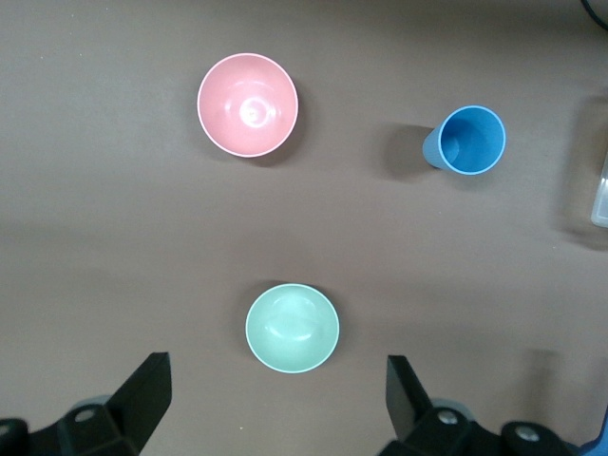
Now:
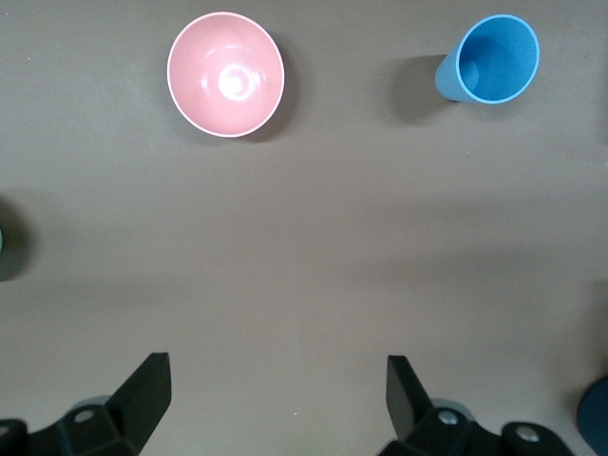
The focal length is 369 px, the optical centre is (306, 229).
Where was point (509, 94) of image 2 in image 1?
[479, 169]
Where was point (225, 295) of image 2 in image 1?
[201, 298]
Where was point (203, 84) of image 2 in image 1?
[226, 107]
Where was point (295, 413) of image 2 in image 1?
[241, 427]
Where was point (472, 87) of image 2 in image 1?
[452, 159]
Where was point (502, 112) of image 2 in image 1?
[473, 185]
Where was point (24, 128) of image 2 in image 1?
[57, 111]
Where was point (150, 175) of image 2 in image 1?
[160, 174]
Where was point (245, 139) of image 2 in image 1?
[252, 161]
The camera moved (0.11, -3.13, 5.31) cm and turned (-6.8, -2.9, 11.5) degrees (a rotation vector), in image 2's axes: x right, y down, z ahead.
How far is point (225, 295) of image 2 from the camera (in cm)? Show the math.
Match in image 1: (201, 298)
Lens distortion: small
Without the rotation = (201, 298) rotated by (6.8, 2.9, -11.5) degrees = (233, 270)
Disparity in y = 270 − 295 = -25 px
Pixels from centre = 270 − 229 = 41 px
Depth = (focal length × move down − pixels from centre × move ahead) ÷ disparity = (369 × (-3.13) − 41 × 5.31) ÷ (-25) = (-1154.97 − 217.71) ÷ (-25) = -1372.68 ÷ (-25) = 54.9 cm
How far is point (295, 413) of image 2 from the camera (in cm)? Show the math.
Match in image 1: (241, 427)
Lens distortion: small
Without the rotation = (241, 427) rotated by (6.8, 2.9, -11.5) degrees = (297, 380)
Disparity in y = 380 − 413 = -33 px
Pixels from centre = 380 − 229 = 151 px
Depth = (focal length × move down − pixels from centre × move ahead) ÷ disparity = (369 × (-3.13) − 151 × 5.31) ÷ (-33) = (-1154.97 − 801.81) ÷ (-33) = -1956.78 ÷ (-33) = 59.3 cm
